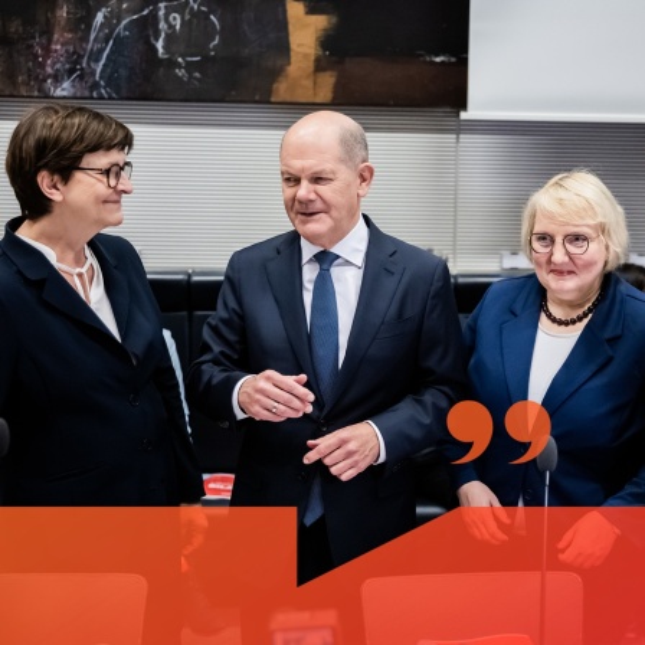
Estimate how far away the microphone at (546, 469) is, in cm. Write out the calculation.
Edge pixels: (548, 438), (548, 506)
True size parallel to the image plane: about 11.1 cm
Size in pixels = 506 - 438 = 68 px
Focal length: about 870 px
Distance from the camera = focal length * true size / size in pixels = 870 * 11.1 / 68 = 142.0 cm
